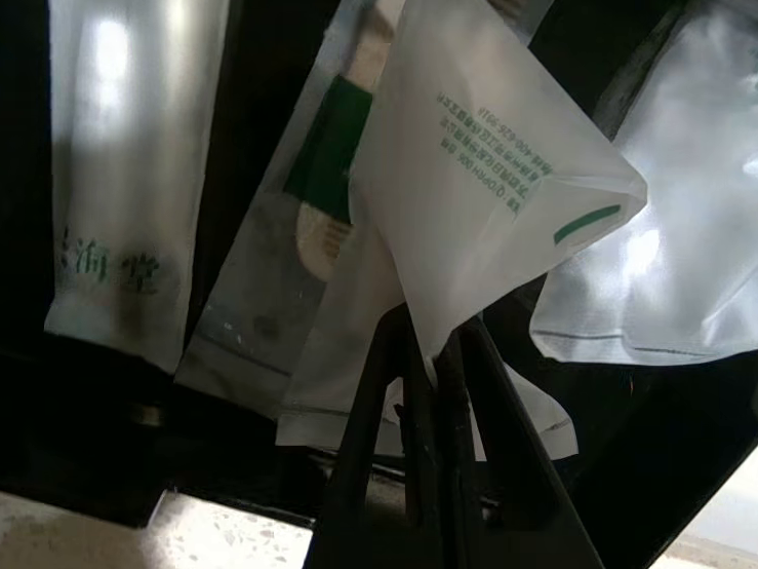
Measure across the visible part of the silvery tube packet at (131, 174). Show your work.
Physical size ≈ 3.3 cm
Edge pixels: (53, 173), (204, 175)
Size in pixels = √((204 − 53)² + (175 − 173)²) = 151 px
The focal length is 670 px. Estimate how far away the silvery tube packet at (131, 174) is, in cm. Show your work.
Depth = focal length × physical size ÷ size in pixels = 670 × 3.3 ÷ 151 = 14.6 cm
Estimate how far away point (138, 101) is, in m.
0.133
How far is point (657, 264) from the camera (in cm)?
14.4
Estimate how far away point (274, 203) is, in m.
0.153
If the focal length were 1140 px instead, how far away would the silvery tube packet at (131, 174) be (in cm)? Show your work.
Depth = focal length × physical size ÷ size in pixels = 1140 × 3.3 ÷ 151 = 24.9 cm
